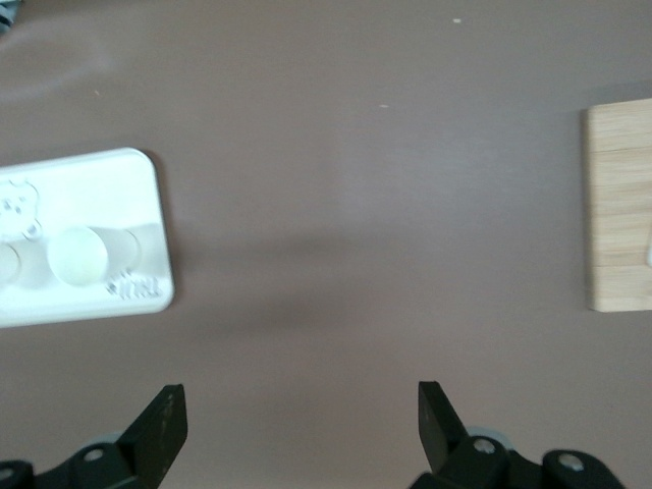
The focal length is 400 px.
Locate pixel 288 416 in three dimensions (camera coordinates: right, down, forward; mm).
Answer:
(-54, 234, 539)

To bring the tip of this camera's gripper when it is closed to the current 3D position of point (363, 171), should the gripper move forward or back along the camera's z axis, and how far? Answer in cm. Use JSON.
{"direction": "forward", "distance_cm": 32.8}

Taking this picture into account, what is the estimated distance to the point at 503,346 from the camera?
49.2 centimetres

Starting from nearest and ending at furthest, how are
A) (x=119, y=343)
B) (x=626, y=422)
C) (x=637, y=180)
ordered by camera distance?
1. (x=637, y=180)
2. (x=626, y=422)
3. (x=119, y=343)

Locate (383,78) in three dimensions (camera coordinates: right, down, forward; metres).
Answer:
(0.067, -0.203, 0.477)

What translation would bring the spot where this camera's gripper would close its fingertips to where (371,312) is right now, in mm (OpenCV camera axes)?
(66, 25, 345)

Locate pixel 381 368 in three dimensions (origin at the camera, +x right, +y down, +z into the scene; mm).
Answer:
(69, 160, 515)

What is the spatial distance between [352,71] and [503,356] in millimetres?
400

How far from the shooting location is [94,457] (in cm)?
10.2

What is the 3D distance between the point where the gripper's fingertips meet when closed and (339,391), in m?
0.388

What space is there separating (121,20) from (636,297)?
0.724 meters

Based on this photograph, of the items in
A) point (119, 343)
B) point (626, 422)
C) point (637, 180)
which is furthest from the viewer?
point (119, 343)

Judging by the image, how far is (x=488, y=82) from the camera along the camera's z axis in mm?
462

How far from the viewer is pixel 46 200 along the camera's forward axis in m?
0.550

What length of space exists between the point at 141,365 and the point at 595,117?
662 millimetres

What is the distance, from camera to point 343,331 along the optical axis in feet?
1.695

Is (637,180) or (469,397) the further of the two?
(469,397)

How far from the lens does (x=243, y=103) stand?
0.501m

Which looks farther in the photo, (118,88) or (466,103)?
(118,88)

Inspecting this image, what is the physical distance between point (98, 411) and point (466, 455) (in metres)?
0.637

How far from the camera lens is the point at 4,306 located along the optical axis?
57.6 cm

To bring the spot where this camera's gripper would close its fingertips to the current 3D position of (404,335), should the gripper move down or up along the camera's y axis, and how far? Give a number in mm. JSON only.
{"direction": "down", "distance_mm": 55}

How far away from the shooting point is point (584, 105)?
45.1 centimetres

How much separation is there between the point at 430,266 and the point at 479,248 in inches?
2.48

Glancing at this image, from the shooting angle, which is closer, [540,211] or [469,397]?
[540,211]

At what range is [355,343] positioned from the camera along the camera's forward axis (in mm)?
516

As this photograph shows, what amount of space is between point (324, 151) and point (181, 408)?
39.7 cm
